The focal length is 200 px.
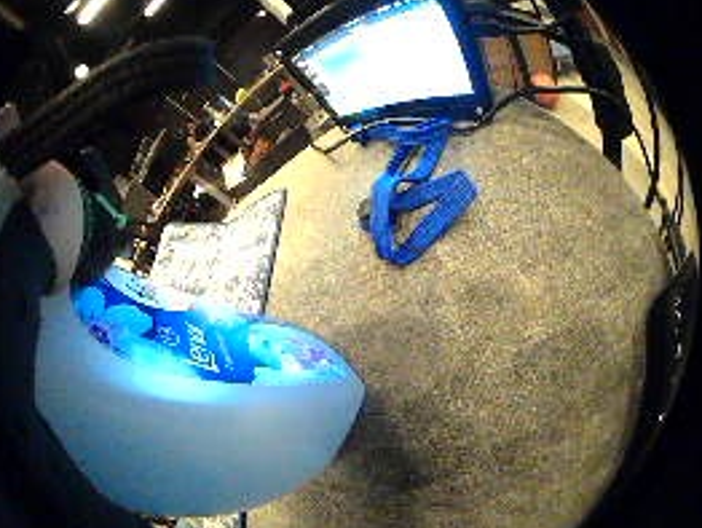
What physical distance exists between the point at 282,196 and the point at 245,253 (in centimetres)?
6.5

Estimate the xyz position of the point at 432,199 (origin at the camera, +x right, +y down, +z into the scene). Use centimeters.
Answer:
(4.2, -3.3, 9.9)

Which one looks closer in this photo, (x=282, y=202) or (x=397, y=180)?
(x=397, y=180)

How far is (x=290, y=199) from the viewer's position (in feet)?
0.593

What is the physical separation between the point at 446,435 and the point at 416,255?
76 mm

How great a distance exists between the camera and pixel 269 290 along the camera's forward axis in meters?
0.141

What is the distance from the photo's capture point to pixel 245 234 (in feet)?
0.625

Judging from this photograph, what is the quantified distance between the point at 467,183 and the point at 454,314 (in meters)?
0.057

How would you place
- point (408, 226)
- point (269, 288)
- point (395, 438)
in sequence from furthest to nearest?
point (269, 288) > point (408, 226) > point (395, 438)

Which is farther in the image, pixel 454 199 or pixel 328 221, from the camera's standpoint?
pixel 328 221

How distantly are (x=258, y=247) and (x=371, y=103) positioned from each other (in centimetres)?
15.0

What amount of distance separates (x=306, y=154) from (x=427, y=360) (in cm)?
22.6

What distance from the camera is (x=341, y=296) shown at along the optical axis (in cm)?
10.8

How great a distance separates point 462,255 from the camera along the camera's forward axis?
8.3cm

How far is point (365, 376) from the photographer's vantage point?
0.083 meters

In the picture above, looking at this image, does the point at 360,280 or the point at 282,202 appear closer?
the point at 360,280

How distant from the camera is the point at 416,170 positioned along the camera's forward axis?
111 millimetres

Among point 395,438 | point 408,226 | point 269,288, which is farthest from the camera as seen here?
point 269,288

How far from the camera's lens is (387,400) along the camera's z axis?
0.074 meters

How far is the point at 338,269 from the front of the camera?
0.117 meters

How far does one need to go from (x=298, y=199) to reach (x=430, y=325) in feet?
0.489

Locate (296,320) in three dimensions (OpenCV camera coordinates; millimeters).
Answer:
(-33, 34, 117)

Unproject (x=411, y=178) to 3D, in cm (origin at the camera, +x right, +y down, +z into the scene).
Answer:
(3.0, -4.2, 9.4)
